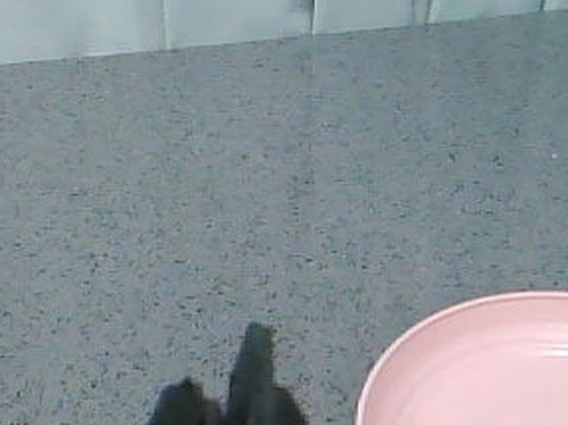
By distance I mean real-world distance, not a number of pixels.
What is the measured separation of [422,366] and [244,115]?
0.28 m

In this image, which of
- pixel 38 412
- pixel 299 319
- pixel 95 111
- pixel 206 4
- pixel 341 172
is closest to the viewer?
pixel 38 412

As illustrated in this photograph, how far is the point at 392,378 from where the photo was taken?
0.45 m

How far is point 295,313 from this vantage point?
51.6cm

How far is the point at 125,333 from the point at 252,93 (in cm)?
25.6

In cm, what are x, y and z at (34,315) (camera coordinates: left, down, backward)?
(13.5, 5.6, -51.8)

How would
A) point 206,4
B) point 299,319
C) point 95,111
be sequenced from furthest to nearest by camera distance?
point 206,4 → point 95,111 → point 299,319

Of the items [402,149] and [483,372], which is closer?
[483,372]

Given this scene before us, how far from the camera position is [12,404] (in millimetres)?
466

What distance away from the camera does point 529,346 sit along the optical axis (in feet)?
1.57

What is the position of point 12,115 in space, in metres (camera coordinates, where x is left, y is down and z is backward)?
(0.193, -0.069, -0.685)

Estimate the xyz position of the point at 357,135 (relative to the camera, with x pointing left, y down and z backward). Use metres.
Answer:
(-0.049, -0.052, -0.660)

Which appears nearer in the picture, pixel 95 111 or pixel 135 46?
pixel 95 111

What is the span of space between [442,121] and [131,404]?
1.040 ft

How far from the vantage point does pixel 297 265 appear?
0.55 metres

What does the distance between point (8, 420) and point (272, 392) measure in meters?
0.38

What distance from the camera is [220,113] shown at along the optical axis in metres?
0.69

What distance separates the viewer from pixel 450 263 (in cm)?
55.1

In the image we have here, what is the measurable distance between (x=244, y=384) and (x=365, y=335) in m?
0.39

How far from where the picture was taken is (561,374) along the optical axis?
0.47 metres

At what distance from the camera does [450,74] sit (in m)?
0.73

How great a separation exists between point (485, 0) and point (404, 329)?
0.39 metres

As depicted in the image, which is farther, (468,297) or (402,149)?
(402,149)
